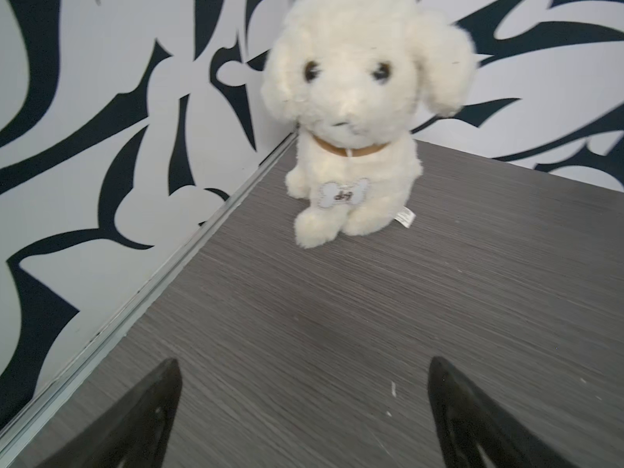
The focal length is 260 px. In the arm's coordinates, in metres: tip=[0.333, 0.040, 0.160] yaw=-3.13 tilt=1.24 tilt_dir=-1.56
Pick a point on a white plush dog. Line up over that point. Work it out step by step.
White plush dog: at (355, 121)
Spot straight below the gripper: (294, 439)
Gap right in the image ≈ 0.048 m
Gap up in the image ≈ 0.163 m
Image right, in the arm's axes = (cos(yaw), sin(yaw)) = (cos(-3.13), sin(-3.13)) = (-1.000, -0.012)
Image up, in the arm's axes = (-sin(yaw), cos(yaw)) = (0.012, -1.000)
Move = gap right × image right + gap up × image up = 0.048 × (-1.000, -0.012) + 0.163 × (0.012, -1.000) = (-0.046, -0.164) m
Target = tip + move = (0.333, 0.040) + (-0.046, -0.164) = (0.287, -0.124) m
Length of the move = √((-0.046)² + (-0.164)²) = 0.170 m
Lined up to begin with (within 0.02 m)? 0.170 ≥ 0.02, so no
